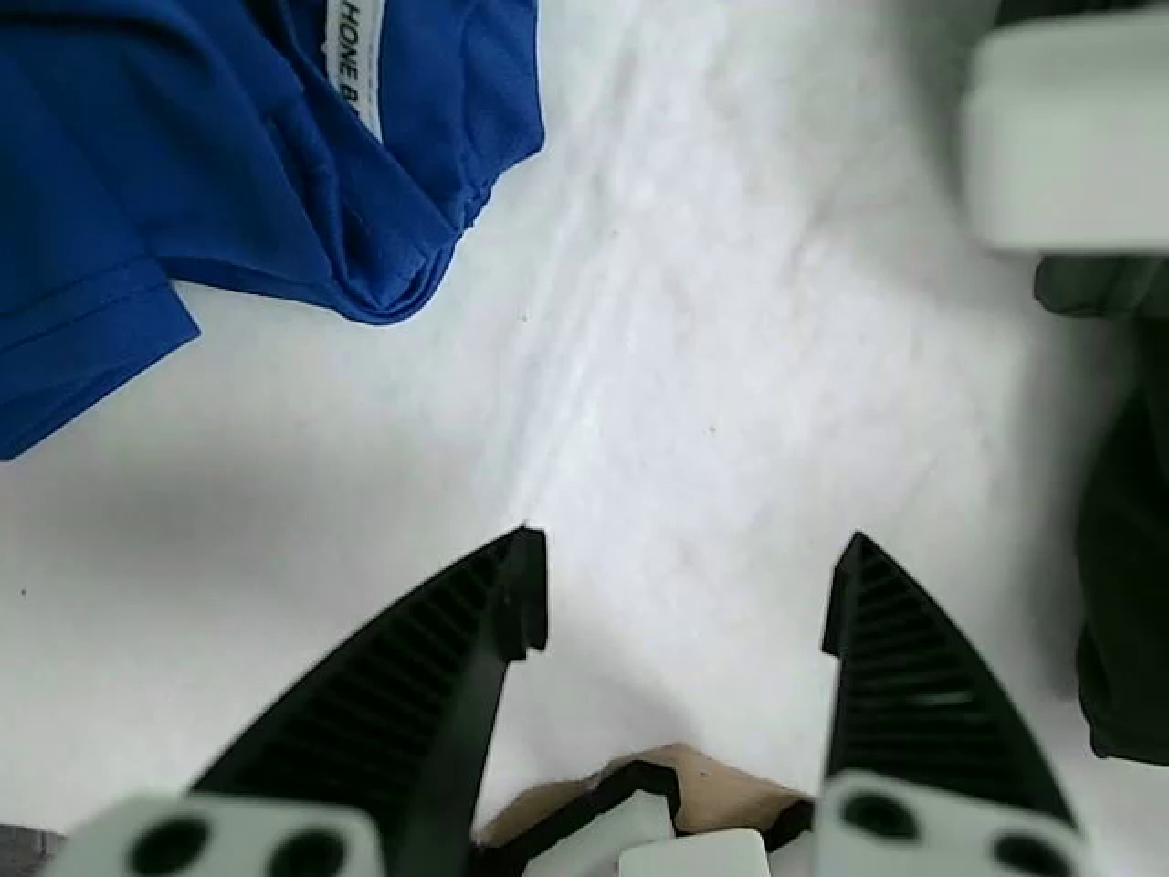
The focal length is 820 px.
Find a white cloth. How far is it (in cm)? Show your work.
Pixel: (720, 342)
Opposite edges: (53, 437), (1096, 437)
Size in the image = 1096 - 53 = 1043 px
Physical size ≈ 26.0 cm
Distance from the camera = focal length × physical size / size in the image = 820 × 26.0 / 1043 = 20.4 cm
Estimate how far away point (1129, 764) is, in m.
0.250
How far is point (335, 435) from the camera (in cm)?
20.7
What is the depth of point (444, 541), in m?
0.219
